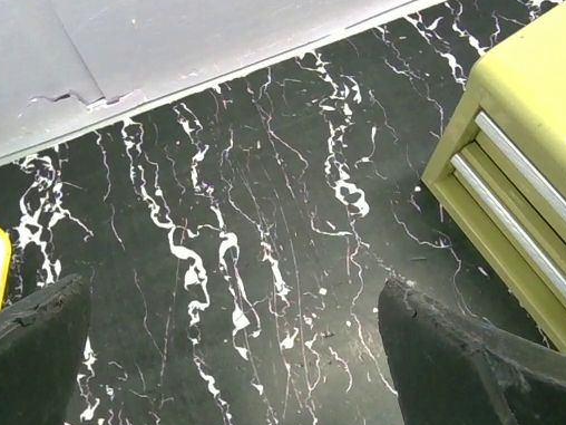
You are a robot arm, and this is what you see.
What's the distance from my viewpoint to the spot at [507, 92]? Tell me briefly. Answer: It's roughly 30.7cm from the lens.
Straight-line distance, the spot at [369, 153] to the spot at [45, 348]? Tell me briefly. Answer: Straight line: 42.0cm.
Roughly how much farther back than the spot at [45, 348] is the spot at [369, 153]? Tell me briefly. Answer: It's 38.5cm deeper.
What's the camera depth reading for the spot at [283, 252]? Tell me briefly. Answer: It's about 45.9cm away.
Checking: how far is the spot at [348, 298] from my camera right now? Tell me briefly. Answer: 44.1cm.
